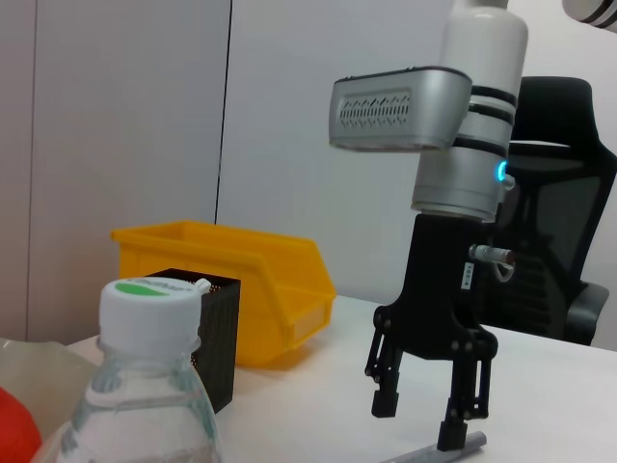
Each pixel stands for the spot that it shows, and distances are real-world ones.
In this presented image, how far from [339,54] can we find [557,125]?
1.036 m

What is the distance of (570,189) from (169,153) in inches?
49.46

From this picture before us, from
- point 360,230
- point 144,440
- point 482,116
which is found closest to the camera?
point 144,440

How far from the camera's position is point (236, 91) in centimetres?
93.4

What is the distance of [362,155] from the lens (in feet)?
2.954

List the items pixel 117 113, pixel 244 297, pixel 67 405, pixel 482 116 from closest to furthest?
pixel 482 116 < pixel 67 405 < pixel 244 297 < pixel 117 113

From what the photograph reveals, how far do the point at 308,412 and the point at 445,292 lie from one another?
196mm

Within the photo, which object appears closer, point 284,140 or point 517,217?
point 284,140

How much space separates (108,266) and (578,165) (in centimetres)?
139.0

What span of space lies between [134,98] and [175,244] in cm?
23.8

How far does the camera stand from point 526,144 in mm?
1753

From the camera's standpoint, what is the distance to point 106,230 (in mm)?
718

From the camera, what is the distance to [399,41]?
861 millimetres

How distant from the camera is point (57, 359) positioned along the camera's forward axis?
1.457 feet

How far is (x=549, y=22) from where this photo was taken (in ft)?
5.931

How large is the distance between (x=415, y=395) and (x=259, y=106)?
53.9 cm

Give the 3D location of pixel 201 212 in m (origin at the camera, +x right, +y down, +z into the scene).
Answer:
(-0.157, -0.034, 0.925)

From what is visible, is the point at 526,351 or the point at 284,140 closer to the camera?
the point at 526,351

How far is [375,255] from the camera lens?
0.918 metres

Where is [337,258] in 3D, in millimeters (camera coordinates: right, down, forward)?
(58, 40, 936)

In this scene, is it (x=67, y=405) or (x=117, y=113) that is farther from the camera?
(x=117, y=113)

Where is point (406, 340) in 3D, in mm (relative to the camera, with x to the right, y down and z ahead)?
(71, 72, 397)

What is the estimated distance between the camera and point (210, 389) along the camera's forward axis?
47.4cm
